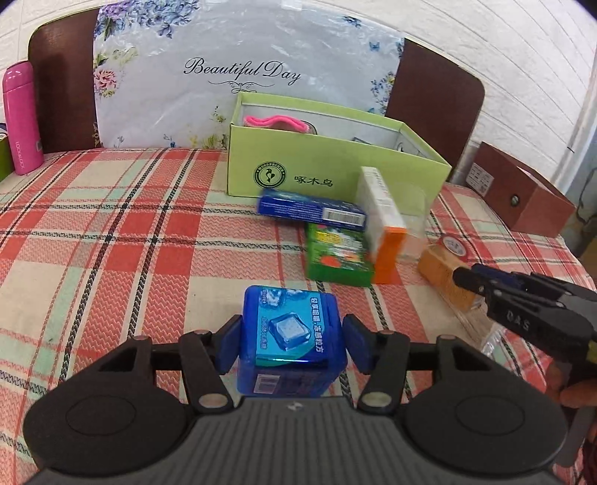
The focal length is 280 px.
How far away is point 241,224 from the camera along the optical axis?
276 millimetres

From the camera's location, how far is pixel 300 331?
12.9 cm

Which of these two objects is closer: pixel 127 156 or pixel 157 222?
pixel 157 222

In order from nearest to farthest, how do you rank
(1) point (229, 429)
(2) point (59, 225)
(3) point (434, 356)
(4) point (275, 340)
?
(1) point (229, 429) < (3) point (434, 356) < (4) point (275, 340) < (2) point (59, 225)

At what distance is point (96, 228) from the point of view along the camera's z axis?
0.231m

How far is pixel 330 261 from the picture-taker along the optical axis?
0.774ft

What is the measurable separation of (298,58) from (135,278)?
0.357 m

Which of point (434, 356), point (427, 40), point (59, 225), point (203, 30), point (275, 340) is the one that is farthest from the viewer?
point (427, 40)

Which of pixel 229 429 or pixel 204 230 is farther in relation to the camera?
pixel 204 230

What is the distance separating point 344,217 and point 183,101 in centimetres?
30.2

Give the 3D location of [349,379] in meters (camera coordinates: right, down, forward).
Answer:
(0.039, 0.090, 0.179)

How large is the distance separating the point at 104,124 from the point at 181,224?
11.05 inches

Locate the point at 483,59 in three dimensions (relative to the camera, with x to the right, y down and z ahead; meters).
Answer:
(0.371, -0.378, 0.347)

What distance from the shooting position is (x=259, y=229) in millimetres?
276

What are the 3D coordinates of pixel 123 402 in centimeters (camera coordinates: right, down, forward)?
(-4.2, 3.7, 5.1)

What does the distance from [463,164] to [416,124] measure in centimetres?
18.3

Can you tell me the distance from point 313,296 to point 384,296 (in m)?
0.121

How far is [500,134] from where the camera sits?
1.533ft

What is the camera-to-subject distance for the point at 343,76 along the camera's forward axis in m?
0.357

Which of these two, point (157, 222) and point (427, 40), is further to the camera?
point (427, 40)

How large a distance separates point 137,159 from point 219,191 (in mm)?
157

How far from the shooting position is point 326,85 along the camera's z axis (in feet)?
1.200

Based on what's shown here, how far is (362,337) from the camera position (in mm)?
110
